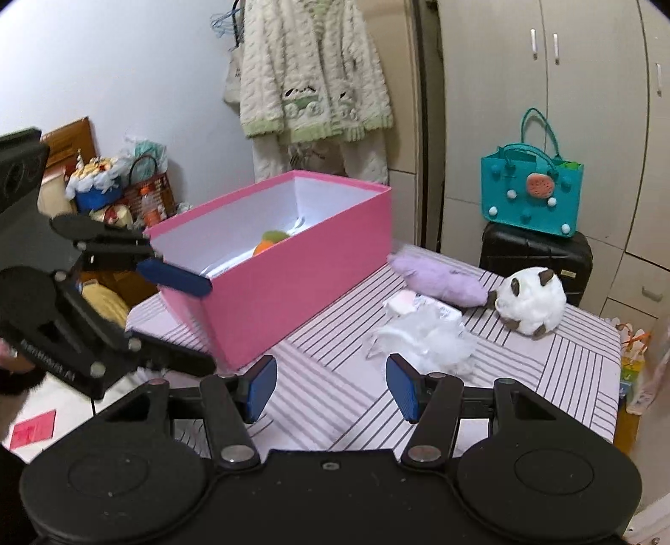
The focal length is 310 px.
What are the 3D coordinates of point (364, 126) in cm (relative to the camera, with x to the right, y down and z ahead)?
(11.3, -54.7, 109.4)

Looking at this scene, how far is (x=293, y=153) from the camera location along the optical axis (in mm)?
1517

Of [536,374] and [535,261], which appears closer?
[536,374]

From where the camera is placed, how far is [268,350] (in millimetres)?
327

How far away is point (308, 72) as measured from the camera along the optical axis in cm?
88.7

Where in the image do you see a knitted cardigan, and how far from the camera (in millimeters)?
(314, 68), 892 millimeters

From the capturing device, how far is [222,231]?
46.1 cm

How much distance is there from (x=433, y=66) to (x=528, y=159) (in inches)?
19.06

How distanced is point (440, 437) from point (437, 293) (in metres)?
0.291

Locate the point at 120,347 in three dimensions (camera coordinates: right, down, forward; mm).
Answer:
(-101, 34, 120)

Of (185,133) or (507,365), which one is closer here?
(507,365)

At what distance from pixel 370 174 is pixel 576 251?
0.865 m

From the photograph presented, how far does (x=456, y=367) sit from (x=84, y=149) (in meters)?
1.453

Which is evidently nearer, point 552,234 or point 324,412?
point 324,412

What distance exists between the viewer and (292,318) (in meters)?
0.342

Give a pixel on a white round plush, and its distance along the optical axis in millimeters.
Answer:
[530,300], 285 millimeters

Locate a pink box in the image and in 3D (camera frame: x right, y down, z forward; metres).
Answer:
(301, 268), at (-0.034, -0.004, 0.325)

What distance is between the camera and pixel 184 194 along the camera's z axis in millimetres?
1381

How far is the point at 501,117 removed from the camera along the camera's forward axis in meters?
0.817

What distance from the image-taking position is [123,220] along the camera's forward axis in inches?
39.99

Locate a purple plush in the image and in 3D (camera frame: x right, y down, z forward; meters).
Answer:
(437,279), at (0.111, 0.006, 0.330)
